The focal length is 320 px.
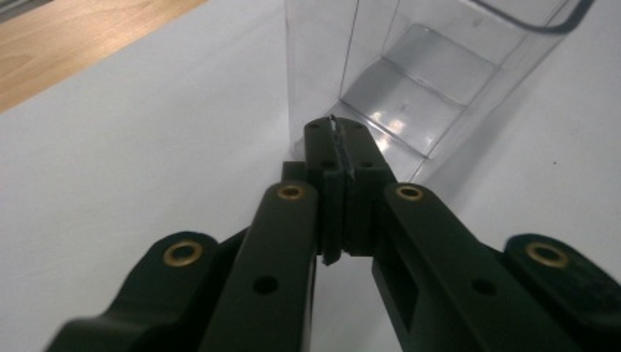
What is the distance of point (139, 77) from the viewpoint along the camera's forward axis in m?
0.173

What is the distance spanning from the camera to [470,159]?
0.525 ft

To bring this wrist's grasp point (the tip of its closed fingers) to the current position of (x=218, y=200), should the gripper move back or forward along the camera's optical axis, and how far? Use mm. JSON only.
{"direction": "forward", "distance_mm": 36}

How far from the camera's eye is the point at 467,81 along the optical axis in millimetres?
182

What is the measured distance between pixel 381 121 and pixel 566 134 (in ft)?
0.324

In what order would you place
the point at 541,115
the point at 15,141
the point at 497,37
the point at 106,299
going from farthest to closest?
the point at 497,37 → the point at 541,115 → the point at 15,141 → the point at 106,299

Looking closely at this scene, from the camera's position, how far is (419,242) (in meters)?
0.064

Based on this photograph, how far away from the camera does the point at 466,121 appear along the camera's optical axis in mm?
170

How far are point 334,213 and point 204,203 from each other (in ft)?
0.253

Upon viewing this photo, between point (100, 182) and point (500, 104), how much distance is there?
209 mm

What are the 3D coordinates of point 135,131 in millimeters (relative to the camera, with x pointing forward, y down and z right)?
(158, -22, -87)

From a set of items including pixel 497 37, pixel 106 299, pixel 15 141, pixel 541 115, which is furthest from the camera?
pixel 497 37

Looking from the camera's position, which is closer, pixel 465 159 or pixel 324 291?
pixel 324 291

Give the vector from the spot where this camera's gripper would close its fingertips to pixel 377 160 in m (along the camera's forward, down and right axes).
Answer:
(-0.016, 0.000, 0.014)

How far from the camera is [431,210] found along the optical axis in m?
0.075

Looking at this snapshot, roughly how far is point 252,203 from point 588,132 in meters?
0.180

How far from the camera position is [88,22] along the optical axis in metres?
0.215

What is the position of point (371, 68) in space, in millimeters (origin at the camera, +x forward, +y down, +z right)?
(186, -63, 36)

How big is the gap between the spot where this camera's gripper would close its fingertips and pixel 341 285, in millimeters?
55

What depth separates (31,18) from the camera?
0.215 metres

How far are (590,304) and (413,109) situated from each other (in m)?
0.133

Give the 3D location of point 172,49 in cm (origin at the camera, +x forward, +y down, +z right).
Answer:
(18.3, -7.4, -8.0)

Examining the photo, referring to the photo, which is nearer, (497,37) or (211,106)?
(211,106)

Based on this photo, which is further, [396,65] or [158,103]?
[396,65]

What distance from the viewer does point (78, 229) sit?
0.442 ft

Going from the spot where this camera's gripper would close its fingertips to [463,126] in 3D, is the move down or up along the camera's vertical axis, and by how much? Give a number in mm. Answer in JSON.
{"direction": "up", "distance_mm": 21}
